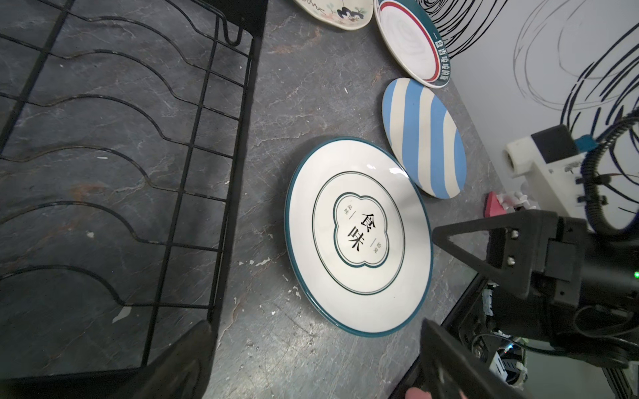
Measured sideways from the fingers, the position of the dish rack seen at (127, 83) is 6.0 inches left.
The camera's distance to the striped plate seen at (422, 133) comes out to 14.8 inches.
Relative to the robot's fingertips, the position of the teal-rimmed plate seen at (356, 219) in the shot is higher.
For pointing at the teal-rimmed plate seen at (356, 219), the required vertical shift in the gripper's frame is down.
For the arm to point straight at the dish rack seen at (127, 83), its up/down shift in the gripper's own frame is 3.4 inches up.
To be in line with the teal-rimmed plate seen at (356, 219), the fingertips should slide 1.9 inches right.
